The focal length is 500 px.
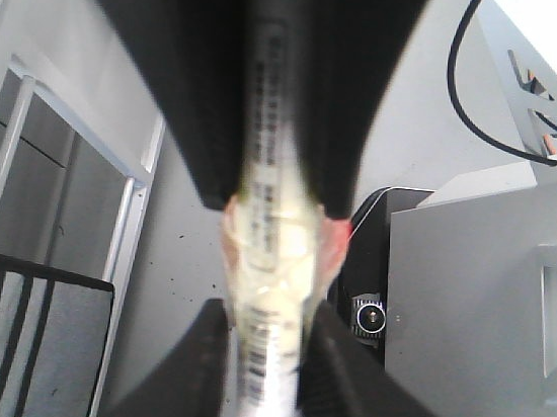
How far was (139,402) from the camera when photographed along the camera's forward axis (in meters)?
0.07

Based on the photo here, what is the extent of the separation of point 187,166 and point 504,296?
51.7 centimetres

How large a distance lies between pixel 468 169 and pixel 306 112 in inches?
43.59

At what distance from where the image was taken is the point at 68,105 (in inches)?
16.96

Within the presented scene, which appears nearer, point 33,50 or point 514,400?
point 33,50

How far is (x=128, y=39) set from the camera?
0.211ft

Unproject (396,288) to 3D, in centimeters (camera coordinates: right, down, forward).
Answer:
(19.3, 13.2, 83.2)

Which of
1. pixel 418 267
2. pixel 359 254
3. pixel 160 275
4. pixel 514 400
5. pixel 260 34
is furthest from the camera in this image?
pixel 160 275

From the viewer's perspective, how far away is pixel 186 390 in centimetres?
7.6

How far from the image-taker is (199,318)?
0.10 meters

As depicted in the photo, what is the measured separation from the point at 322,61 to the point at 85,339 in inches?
21.63

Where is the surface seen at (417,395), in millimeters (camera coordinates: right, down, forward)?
(197, 265, 730)

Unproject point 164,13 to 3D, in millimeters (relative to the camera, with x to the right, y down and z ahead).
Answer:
(-14, -24, 60)

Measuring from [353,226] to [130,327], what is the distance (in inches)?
19.76

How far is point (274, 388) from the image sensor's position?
9.8 cm

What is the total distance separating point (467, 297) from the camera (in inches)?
23.77

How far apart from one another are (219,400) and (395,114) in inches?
43.94

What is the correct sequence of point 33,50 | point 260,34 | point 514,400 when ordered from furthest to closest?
point 514,400
point 33,50
point 260,34

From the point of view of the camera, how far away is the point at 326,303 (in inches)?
4.36

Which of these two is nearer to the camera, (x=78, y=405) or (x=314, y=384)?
(x=314, y=384)

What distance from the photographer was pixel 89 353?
0.56 meters

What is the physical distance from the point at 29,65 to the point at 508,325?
497mm

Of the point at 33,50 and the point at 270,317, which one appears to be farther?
the point at 33,50
